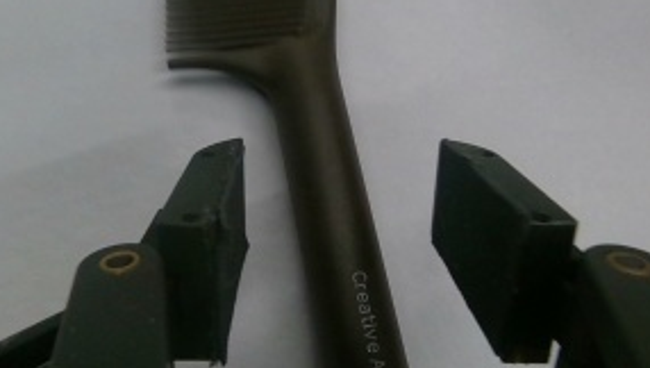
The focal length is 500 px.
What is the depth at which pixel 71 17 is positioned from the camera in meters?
0.132

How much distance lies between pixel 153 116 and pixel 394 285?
0.079 metres

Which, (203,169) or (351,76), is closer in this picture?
(203,169)

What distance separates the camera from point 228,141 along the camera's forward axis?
0.104 metres

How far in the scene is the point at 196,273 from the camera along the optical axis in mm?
73

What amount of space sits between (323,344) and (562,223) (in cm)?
6.8

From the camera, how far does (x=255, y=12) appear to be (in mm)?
143

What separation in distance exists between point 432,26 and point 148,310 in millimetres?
134

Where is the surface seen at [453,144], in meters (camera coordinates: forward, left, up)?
(0.102, -0.026, 0.008)

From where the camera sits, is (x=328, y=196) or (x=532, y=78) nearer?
(x=328, y=196)

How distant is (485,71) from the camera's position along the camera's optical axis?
0.527 feet

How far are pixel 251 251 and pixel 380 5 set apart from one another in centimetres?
8.8

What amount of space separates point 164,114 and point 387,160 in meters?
0.064

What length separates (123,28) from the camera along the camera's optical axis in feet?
0.442

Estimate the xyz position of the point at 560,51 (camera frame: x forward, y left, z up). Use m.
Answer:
(0.170, -0.079, 0.045)

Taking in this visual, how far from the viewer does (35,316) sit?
0.365 feet

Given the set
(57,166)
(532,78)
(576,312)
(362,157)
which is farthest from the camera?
(532,78)

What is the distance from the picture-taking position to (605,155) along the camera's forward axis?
16.3 cm

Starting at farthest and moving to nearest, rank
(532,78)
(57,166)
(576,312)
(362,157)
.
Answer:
(532,78), (362,157), (57,166), (576,312)

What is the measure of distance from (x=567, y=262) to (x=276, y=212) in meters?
0.075

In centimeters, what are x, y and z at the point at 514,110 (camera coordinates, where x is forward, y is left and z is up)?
(15.9, -6.0, 2.3)

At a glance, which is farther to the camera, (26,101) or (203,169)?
(26,101)

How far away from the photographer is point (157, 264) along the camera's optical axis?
6.8 centimetres
